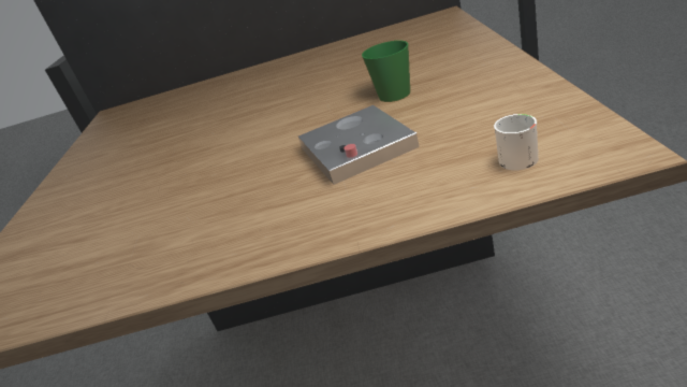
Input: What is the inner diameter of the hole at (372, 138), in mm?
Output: 33
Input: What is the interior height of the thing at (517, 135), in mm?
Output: 48
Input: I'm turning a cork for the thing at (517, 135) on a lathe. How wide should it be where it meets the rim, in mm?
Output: 49
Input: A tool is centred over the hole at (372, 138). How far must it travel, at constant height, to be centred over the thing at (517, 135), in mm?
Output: 223
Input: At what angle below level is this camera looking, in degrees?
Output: 31
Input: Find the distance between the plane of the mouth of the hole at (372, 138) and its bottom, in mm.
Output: 13
